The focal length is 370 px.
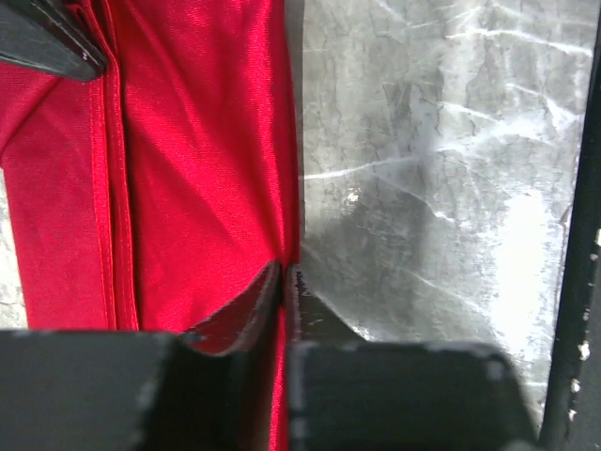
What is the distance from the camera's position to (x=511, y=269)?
125mm

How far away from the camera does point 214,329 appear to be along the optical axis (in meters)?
0.081

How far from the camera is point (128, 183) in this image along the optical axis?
0.169 m

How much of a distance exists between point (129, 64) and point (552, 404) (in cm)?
21.3

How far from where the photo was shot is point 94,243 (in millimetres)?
181

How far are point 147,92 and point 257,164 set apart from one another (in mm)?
60

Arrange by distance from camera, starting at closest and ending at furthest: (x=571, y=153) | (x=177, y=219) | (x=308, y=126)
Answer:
(x=571, y=153) → (x=308, y=126) → (x=177, y=219)

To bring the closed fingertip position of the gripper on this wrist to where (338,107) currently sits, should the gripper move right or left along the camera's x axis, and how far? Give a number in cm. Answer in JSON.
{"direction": "right", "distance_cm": 2.0}

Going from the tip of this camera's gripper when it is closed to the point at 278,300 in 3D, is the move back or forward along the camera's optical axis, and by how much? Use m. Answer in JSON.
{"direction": "back", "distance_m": 0.019}

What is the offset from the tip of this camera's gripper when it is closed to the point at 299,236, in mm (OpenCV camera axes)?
(6, -14, 1)

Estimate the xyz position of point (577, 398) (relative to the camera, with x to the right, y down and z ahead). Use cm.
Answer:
(9.6, 5.9, 12.5)

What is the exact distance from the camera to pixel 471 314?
13.2 cm

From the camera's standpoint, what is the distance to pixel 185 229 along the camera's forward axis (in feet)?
0.538

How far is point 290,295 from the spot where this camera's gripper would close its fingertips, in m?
0.043

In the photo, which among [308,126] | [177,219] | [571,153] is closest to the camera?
[571,153]

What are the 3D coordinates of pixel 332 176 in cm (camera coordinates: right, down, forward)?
(1.3, -2.0, 14.0)

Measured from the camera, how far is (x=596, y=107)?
10.8cm

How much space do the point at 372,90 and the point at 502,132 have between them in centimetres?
4.5

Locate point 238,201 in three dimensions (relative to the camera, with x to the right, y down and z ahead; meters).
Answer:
(-0.025, -0.011, 0.152)

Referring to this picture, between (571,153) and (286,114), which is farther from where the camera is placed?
(286,114)

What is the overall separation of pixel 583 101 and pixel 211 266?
0.479 ft

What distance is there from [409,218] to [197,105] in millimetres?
96

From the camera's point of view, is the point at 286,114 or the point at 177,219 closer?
the point at 286,114

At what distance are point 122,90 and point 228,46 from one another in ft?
0.179

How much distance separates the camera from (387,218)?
0.447ft

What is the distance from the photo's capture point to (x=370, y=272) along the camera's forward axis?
14.3cm

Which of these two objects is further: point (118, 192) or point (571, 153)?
point (118, 192)
